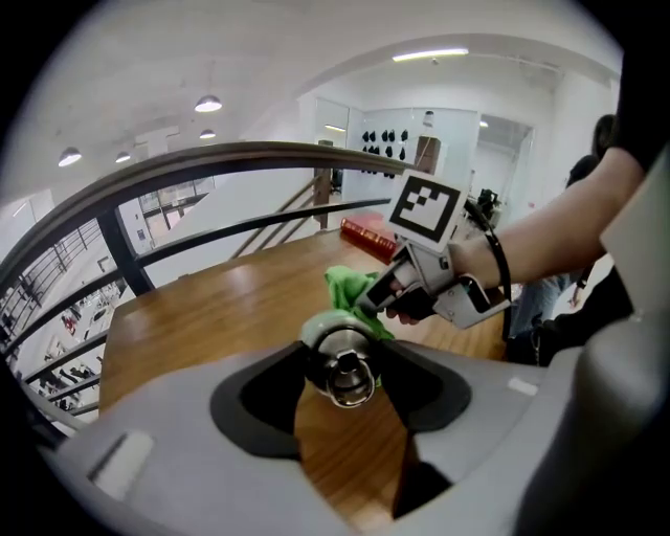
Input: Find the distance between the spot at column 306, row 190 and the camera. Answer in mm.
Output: 2035
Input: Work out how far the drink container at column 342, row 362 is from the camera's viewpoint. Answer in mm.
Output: 79
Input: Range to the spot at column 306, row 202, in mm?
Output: 2148
